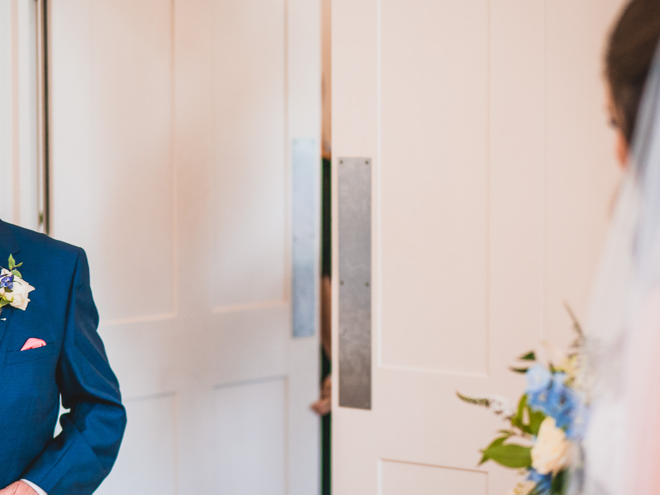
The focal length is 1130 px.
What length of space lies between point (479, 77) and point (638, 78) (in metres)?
1.31

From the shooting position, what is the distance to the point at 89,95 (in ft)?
10.7

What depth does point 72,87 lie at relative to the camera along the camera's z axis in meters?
3.23

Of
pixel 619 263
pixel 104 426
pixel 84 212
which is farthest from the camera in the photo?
pixel 84 212

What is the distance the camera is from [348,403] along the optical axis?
2.89 meters

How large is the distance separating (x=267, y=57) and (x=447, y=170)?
1.07 metres

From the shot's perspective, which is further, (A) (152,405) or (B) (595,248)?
(A) (152,405)

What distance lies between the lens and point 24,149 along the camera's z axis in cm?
313

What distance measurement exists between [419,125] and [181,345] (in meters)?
1.12

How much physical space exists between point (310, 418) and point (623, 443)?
2443 millimetres

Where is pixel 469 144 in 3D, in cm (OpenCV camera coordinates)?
(33, -25, 271)

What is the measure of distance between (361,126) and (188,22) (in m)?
0.88

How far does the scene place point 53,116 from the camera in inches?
126

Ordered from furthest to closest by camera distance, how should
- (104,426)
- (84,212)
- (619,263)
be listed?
(84,212) > (104,426) > (619,263)

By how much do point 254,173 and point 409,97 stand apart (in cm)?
94

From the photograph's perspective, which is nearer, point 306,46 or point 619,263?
point 619,263

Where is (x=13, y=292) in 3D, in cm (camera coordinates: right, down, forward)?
(-65, 9, 233)

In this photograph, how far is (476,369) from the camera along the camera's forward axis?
2726mm

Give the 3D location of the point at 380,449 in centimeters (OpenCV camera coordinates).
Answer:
(13, 51, 284)

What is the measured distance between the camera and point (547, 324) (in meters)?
2.65

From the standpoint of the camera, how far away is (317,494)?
12.5 ft

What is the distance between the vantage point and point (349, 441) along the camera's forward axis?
2888mm

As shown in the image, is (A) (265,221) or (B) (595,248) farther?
(A) (265,221)
